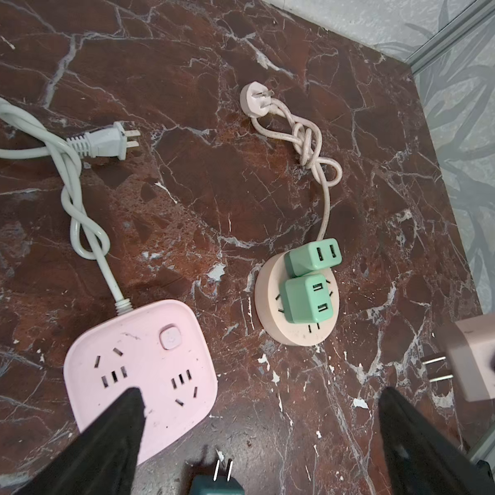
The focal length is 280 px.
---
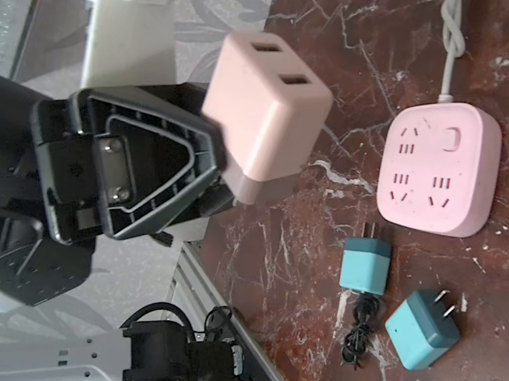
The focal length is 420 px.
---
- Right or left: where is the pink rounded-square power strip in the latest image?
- Right
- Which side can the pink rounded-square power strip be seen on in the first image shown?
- Left
